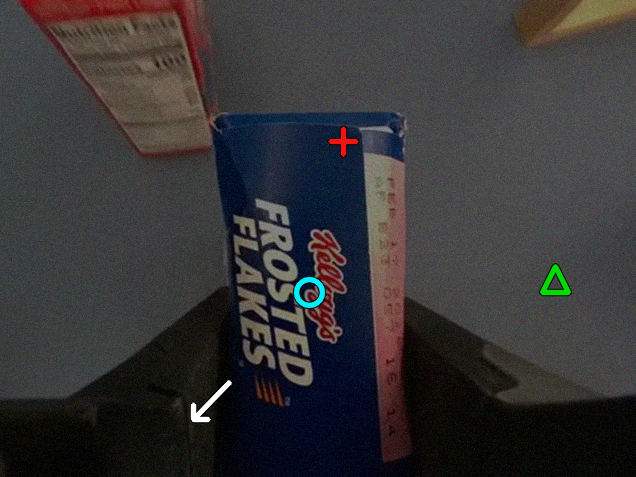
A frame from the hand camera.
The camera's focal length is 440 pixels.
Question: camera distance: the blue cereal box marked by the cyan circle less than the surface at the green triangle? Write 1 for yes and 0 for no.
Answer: 1

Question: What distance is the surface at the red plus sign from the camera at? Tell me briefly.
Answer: It's 7.5 centimeters away.

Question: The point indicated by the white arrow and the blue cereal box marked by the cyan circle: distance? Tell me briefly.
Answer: That's roughly 2.8 centimeters.

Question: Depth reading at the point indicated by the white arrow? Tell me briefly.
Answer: It's about 6.3 centimeters away.

